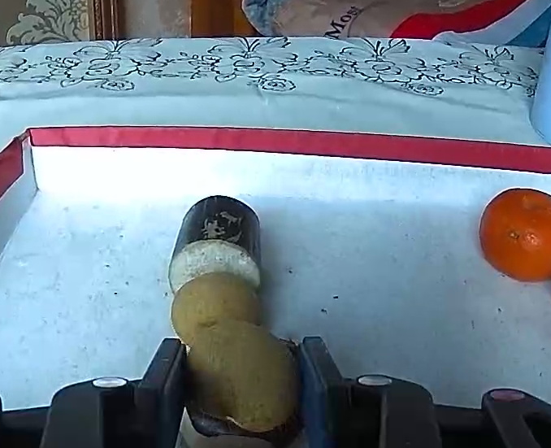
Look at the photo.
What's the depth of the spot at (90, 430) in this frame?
~8.4 cm

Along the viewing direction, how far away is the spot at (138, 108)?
~40.2 cm

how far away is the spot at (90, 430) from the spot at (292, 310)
~15.7 cm

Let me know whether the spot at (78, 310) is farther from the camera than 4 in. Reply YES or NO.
YES

